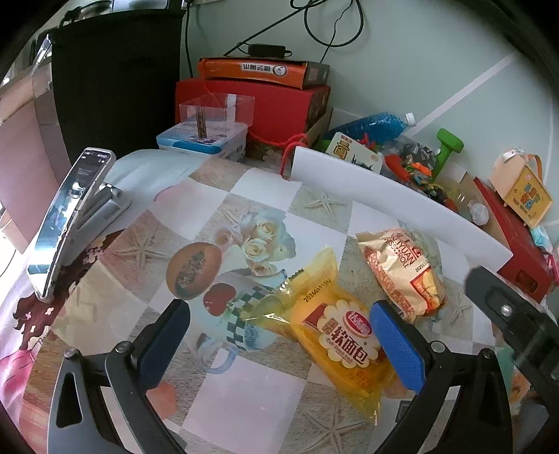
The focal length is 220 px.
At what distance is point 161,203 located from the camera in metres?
0.186

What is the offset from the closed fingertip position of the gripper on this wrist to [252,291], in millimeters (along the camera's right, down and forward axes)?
(-20, 3, 28)

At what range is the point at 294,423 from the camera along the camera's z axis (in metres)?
0.101

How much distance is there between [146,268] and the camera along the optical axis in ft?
0.491

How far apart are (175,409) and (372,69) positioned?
25.16 inches

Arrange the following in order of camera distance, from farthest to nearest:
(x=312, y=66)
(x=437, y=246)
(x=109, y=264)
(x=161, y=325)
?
(x=312, y=66), (x=437, y=246), (x=109, y=264), (x=161, y=325)

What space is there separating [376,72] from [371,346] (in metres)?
0.550

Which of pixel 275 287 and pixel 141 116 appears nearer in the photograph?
pixel 275 287

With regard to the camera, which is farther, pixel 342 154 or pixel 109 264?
pixel 342 154

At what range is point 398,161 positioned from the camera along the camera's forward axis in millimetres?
358

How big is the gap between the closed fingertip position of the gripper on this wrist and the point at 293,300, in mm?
17

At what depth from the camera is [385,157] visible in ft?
1.206

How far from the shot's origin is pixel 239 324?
0.141 m

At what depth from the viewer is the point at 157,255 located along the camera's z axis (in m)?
0.160

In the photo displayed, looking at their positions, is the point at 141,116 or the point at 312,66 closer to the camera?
the point at 312,66

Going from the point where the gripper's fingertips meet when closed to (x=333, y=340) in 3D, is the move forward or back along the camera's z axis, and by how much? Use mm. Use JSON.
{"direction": "back", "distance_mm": 30}

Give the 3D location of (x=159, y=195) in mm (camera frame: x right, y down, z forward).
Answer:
(-137, -52, 216)

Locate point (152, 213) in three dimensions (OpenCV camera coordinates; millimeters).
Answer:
(-116, -24, 172)

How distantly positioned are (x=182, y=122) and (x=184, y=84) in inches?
5.86

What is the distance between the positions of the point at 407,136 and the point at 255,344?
568 millimetres

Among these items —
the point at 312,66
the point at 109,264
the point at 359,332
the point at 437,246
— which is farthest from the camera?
the point at 312,66

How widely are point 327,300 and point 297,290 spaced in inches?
0.74

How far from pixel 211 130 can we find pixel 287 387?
0.356 m

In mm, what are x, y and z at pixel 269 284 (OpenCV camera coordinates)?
(-7, 34, 164)

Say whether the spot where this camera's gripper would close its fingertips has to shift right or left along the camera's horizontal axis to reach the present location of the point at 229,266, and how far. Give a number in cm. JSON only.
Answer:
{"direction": "left", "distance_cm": 3.9}

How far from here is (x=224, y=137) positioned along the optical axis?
1.044 ft

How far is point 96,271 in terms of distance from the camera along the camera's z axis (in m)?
0.116
